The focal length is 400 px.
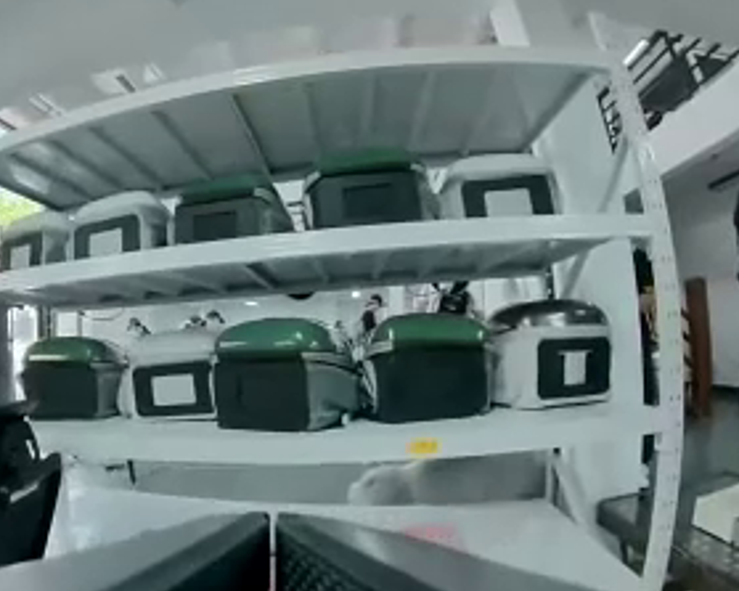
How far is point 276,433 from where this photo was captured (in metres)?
0.84

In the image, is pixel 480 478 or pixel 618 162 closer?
pixel 618 162

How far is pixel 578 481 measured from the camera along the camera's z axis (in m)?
1.27

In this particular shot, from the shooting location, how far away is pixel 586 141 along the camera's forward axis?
4.470 feet

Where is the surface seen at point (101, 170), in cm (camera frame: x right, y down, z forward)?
(-91.5, -46.1, 118.2)

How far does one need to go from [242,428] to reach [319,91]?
2.853ft

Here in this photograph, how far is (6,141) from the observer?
0.82 meters

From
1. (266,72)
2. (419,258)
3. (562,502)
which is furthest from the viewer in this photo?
(562,502)

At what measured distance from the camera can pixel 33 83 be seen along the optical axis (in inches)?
58.59

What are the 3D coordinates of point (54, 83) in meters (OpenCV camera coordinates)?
(-1.522, -1.128, 1.518)

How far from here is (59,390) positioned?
909 millimetres

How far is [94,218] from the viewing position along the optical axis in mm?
986

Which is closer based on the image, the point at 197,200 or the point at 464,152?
the point at 197,200

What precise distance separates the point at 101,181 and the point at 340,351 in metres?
1.12

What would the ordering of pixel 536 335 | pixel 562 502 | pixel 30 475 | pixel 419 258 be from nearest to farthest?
1. pixel 30 475
2. pixel 536 335
3. pixel 419 258
4. pixel 562 502

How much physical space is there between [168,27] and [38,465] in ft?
6.07

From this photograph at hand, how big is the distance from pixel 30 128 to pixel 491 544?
1.79 metres

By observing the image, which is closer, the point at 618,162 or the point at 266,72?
the point at 266,72

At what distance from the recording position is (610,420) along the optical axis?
79.9 cm

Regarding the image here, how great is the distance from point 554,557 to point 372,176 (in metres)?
1.12

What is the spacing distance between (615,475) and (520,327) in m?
0.75

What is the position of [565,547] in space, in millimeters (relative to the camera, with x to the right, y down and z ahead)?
(597, 704, 1018)

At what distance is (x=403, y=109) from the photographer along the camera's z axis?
3.690ft
